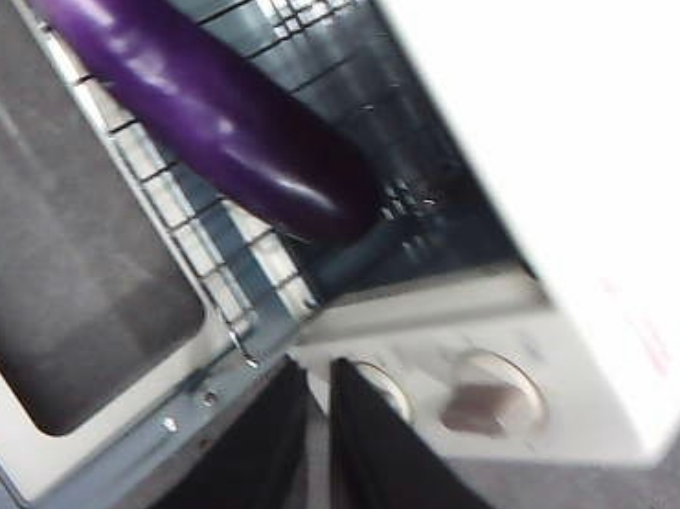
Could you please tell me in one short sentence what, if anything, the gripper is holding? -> The gripper does not appear to be holding anything.
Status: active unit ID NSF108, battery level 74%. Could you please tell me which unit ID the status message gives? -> NSF108
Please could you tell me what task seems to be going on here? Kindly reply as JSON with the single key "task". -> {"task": "placing a vegetable in a toaster oven or taking it out"}
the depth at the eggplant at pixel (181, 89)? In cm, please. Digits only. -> 29.8
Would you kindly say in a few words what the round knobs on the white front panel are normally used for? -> Adjusting the appliance's settings
